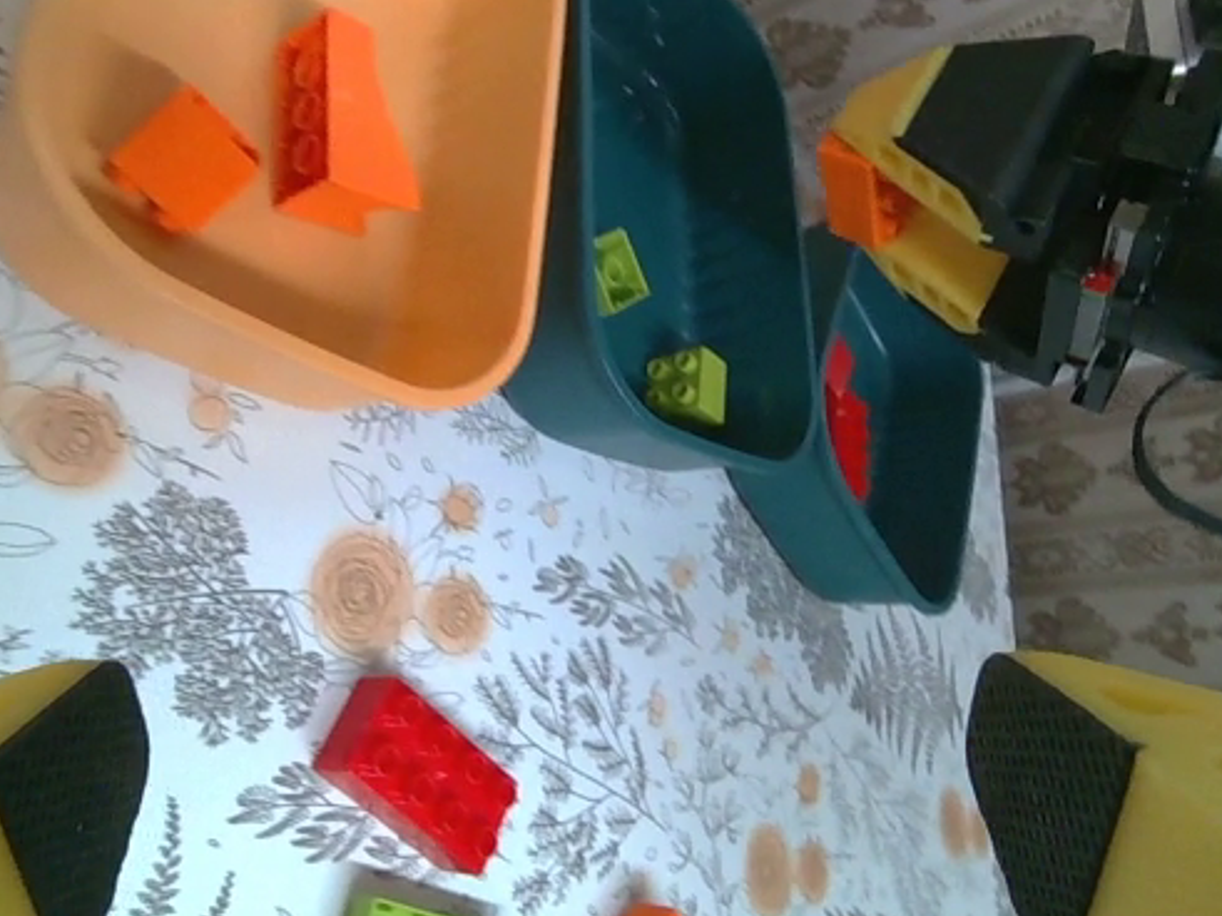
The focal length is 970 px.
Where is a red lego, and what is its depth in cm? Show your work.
Pixel: (409, 767)
Edges: (384, 822), (456, 730)
Apparent size = √((456 - 384)² + (822 - 730)²) = 117 px
Actual size ≈ 3.4 cm
Distance = focal length × actual size / apparent size = 970 × 3.4 / 117 = 28.2 cm
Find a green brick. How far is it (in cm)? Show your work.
Pixel: (690, 377)
Edges: (648, 385), (725, 385)
Apparent size = 725 - 648 = 77 px
Actual size ≈ 3.5 cm
Distance = focal length × actual size / apparent size = 970 × 3.5 / 77 = 44.1 cm
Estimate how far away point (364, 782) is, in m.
0.281
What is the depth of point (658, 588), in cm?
43.5
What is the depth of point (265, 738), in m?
0.281
